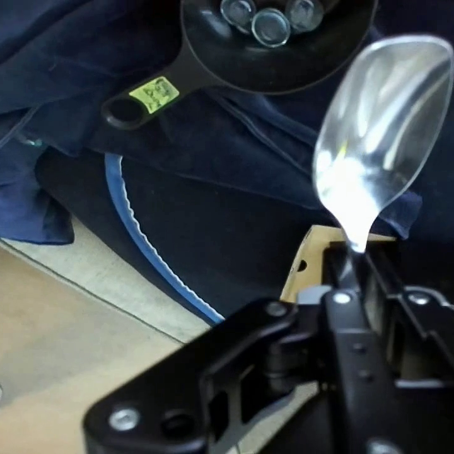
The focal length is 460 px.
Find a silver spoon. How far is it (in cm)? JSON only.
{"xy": [381, 119], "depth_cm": 14.9}
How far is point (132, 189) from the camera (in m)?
0.363
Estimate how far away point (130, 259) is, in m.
0.456
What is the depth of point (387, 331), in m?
0.134
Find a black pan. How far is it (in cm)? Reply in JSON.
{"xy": [297, 75], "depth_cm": 24.5}
